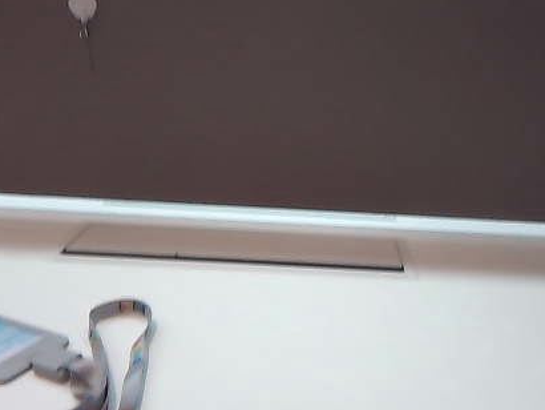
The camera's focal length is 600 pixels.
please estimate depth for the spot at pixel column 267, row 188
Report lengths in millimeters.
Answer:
755
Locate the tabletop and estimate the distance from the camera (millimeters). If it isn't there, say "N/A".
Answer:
column 485, row 382, 454 mm
